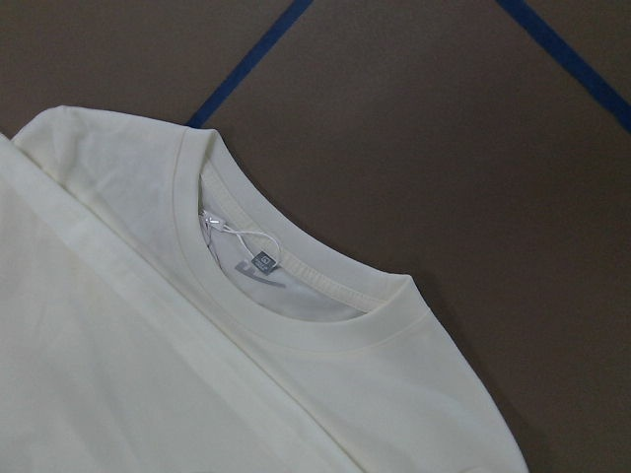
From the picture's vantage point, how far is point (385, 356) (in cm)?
28.9

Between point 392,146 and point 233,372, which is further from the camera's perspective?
point 233,372

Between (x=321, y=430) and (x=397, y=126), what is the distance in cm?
20.3

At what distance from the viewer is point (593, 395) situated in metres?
0.257

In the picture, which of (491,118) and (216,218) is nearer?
(491,118)

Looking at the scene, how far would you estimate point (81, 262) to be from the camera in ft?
1.169

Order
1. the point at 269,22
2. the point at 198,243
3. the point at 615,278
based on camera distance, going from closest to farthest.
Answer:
the point at 615,278 → the point at 269,22 → the point at 198,243

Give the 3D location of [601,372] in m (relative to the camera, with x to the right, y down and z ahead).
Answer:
(0.160, 0.077, 0.255)

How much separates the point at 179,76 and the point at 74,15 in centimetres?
10.8

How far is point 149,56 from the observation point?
33.0cm

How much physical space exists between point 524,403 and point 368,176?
0.164 meters

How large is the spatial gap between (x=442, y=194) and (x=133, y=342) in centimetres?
24.9

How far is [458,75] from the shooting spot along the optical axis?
0.268 m

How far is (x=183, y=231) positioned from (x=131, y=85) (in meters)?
0.116

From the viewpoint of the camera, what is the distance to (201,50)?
1.042ft

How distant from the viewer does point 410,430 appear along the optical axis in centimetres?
28.7

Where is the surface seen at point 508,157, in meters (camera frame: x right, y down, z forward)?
(0.111, -0.045, 0.263)

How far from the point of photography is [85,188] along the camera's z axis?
0.353m

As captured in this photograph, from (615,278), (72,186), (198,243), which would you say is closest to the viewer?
(615,278)

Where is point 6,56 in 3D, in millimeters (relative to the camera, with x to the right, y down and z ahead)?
(-254, -146, 371)

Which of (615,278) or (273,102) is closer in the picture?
(615,278)

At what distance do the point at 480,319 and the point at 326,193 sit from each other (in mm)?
122

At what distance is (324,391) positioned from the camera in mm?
301
